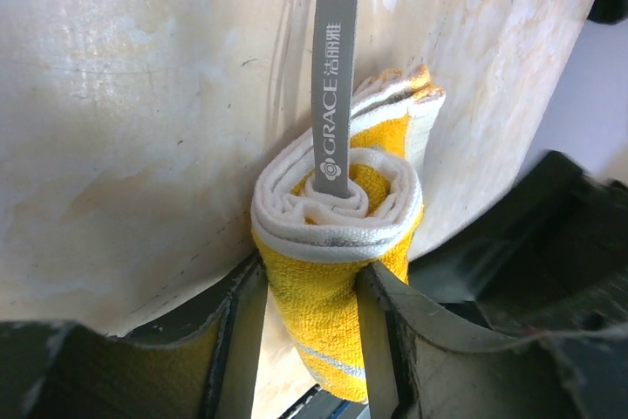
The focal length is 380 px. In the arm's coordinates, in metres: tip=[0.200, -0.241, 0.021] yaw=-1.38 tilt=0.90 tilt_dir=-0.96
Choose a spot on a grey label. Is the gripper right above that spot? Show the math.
Grey label: pixel (334, 30)
Spot straight below the gripper: (279, 241)
Gap right in the picture ≈ 0.002 m
Gap up in the picture ≈ 0.082 m
Picture right, in the arm's axes = (cos(yaw), sin(yaw)) = (cos(-1.38), sin(-1.38)) = (0.190, -0.982)
Picture up, in the arm's axes = (-sin(yaw), cos(yaw)) = (0.982, 0.190)
Move = gap right × picture right + gap up × picture up = 0.002 × (0.190, -0.982) + 0.082 × (0.982, 0.190) = (0.081, 0.014) m
Goal = tip + move = (0.200, -0.241) + (0.081, 0.014) = (0.281, -0.227) m
Length of the move = √(0.081² + 0.014²) = 0.082 m
Lined up (within 0.02 m)? 0.082 ≥ 0.02, so no
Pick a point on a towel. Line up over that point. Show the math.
Towel: pixel (322, 233)
Spot straight below the gripper: (279, 241)
Gap right in the picture ≈ -0.016 m (measured parallel to the ground, though from here the point appears right of the landing spot)
Gap up in the picture ≈ 0.029 m
Picture right, in the arm's axes = (cos(yaw), sin(yaw)) = (cos(-1.38), sin(-1.38)) = (0.190, -0.982)
Picture up, in the arm's axes = (-sin(yaw), cos(yaw)) = (0.982, 0.190)
Move = gap right × picture right + gap up × picture up = -0.016 × (0.190, -0.982) + 0.029 × (0.982, 0.190) = (0.025, 0.021) m
Goal = tip + move = (0.200, -0.241) + (0.025, 0.021) = (0.225, -0.220) m
Length of the move = √(0.025² + 0.021²) = 0.033 m
Lined up already (within 0.02 m)? 0.033 ≥ 0.02, so no
